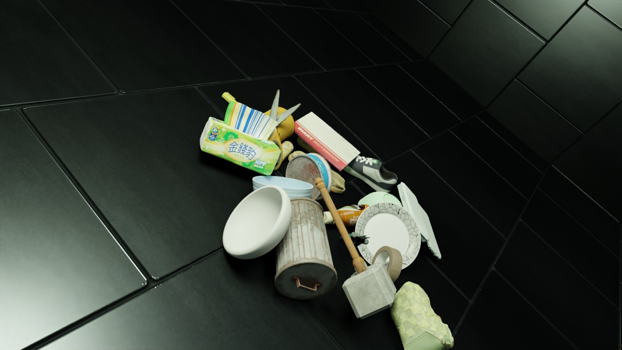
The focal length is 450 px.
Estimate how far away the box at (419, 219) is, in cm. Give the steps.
Edge pixels: (399, 183), (440, 257)
True size parallel to the image plane ≈ 26.1 cm
Size in the image = √((440 - 399)² + (257 - 183)²) = 85 px
Distance = focal length · true size / size in the image = 450 · 26.1 / 85 = 138.2 cm
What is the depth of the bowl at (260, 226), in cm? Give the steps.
Edge pixels: (285, 191), (231, 255)
True size parallel to the image plane ≈ 18.1 cm
Size in the image = √((285 - 231)² + (255 - 191)²) = 84 px
Distance = focal length · true size / size in the image = 450 · 18.1 / 84 = 97.0 cm
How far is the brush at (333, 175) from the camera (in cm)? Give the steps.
Edge pixels: (293, 151), (345, 189)
True size parallel to the image plane ≈ 18.9 cm
Size in the image = √((345 - 293)² + (189 - 151)²) = 64 px
Distance = focal length · true size / size in the image = 450 · 18.9 / 64 = 132.9 cm
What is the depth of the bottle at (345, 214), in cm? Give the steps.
Edge pixels: (323, 212), (363, 211)
True size parallel to the image plane ≈ 10.9 cm
Size in the image = √((363 - 323)² + (212 - 211)²) = 40 px
Distance = focal length · true size / size in the image = 450 · 10.9 / 40 = 122.6 cm
